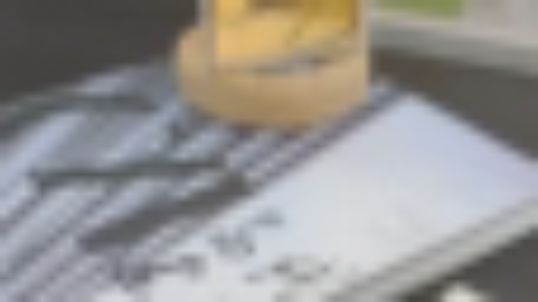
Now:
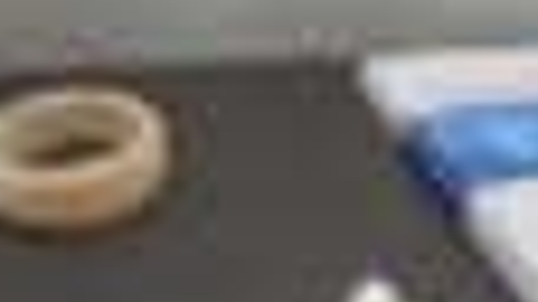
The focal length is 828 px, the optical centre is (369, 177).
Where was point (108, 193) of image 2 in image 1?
out of view
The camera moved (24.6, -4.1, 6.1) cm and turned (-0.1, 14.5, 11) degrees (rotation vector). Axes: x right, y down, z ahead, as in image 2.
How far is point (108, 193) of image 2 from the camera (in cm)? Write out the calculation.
Same point in image 1: out of view, so can't triangulate
Depth by eye ~ 37.6 cm
